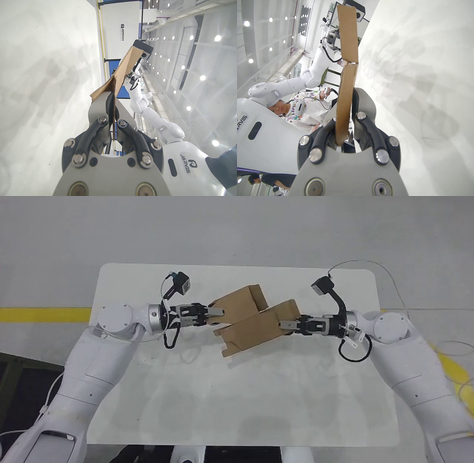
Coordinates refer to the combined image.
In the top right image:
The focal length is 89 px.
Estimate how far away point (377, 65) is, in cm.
37.1
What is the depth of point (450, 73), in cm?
14.8
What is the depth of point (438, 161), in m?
0.134
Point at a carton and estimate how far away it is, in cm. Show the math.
Position in the image: (346, 55)
Endpoints: (346, 138), (348, 6)
Size in pixels = sqrt((348 - 346)**2 + (138 - 6)**2) = 132 px
Real size ~ 12.8 cm
Distance from the camera = focal length * real size / size in pixels = 89 * 12.8 / 132 = 8.6 cm
